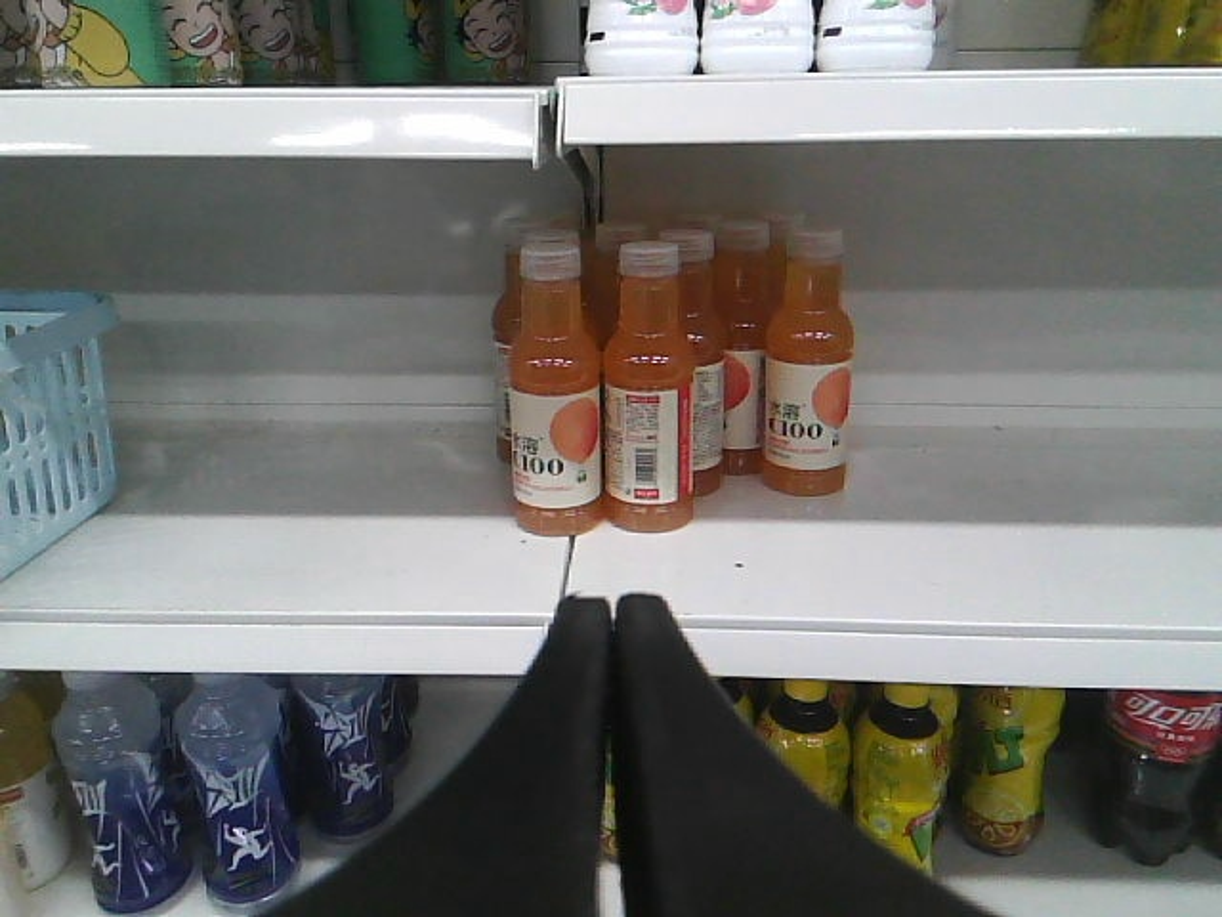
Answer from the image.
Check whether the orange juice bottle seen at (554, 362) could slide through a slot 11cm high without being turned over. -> No
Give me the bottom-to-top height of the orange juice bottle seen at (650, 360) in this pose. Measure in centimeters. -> Approx. 18.8cm
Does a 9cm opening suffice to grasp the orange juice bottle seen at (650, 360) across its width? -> Yes
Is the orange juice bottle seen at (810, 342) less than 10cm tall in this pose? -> No
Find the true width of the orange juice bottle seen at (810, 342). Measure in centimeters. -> Approx. 5.8cm
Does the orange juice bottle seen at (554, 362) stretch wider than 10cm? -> No
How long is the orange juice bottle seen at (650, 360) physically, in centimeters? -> Approx. 19.7cm
